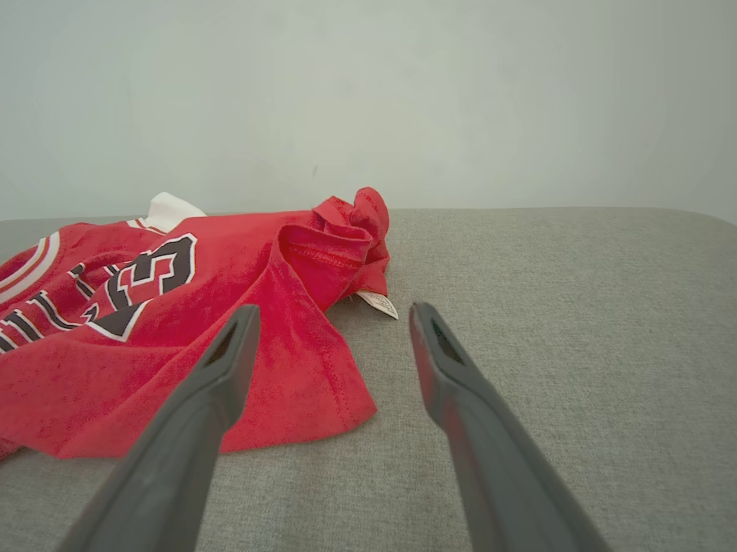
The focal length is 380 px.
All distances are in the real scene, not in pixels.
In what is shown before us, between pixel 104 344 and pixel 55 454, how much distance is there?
0.057 meters

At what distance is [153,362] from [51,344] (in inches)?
2.02

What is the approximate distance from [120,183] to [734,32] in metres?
0.850

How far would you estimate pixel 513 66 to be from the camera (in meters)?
0.482

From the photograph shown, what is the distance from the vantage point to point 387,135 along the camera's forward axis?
0.537 meters

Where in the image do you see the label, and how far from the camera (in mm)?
(379, 303), 252 mm

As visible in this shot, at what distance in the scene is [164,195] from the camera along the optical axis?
0.388 m

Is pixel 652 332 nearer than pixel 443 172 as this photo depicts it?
Yes

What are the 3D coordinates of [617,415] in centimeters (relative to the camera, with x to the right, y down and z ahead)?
(12.3, 6.9, 18.5)

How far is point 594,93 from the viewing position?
19.09 inches

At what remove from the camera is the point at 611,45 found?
1.508 ft

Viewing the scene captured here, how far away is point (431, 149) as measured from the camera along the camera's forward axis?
1.773 ft

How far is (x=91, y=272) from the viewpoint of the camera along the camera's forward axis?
0.890 feet

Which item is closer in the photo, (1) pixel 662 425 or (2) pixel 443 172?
(1) pixel 662 425

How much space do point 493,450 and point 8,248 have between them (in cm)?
52.4

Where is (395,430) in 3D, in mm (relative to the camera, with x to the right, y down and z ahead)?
(14, 77, 183)

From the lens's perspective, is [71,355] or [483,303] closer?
[71,355]

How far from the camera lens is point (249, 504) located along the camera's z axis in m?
0.156
